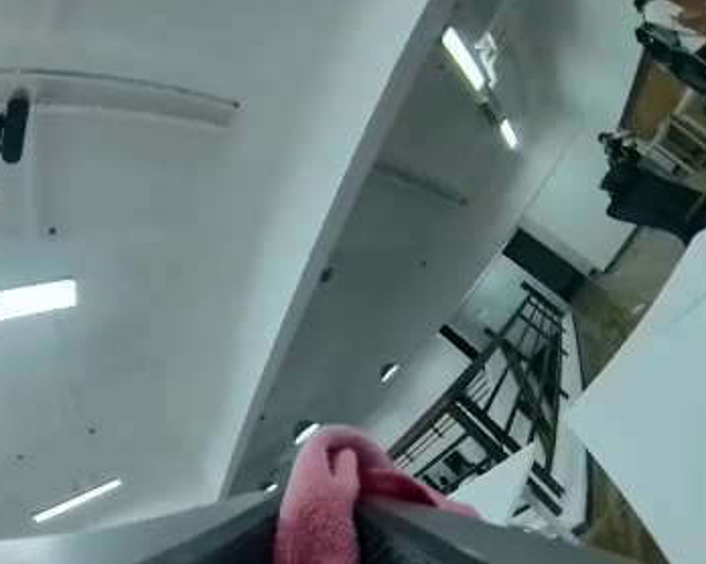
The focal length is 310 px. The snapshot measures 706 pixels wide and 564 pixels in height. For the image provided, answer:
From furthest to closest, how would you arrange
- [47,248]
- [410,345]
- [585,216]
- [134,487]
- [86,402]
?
[410,345]
[585,216]
[134,487]
[86,402]
[47,248]

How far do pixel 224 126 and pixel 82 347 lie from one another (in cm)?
254.8

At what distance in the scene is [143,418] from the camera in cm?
350.4

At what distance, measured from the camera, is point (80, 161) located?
1640 millimetres

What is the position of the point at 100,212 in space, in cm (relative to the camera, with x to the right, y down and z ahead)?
(-194.3, -62.1, 194.9)

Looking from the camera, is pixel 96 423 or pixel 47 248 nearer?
pixel 47 248

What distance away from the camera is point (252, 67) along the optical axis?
6.606 ft

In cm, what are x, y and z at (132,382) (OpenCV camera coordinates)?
(-271.2, 116.6, 306.4)

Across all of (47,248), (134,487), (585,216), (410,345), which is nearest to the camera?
(47,248)

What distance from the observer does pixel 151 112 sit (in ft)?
5.82

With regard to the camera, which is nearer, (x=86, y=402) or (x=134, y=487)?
(x=86, y=402)

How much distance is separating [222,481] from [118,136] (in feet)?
13.33

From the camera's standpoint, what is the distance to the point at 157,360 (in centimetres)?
319.0

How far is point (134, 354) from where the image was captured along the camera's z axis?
2901 mm

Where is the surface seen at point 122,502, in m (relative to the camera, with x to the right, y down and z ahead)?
(-3.411, 3.167, 3.043)

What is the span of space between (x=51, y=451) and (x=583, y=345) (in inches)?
278.48

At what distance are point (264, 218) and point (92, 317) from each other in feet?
6.58

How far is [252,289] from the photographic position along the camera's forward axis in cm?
230.0

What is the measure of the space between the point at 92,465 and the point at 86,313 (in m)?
2.90

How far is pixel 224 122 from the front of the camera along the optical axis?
7.282ft

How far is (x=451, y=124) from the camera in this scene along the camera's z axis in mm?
4388

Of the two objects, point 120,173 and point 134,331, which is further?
point 134,331

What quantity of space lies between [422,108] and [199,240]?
3184 mm
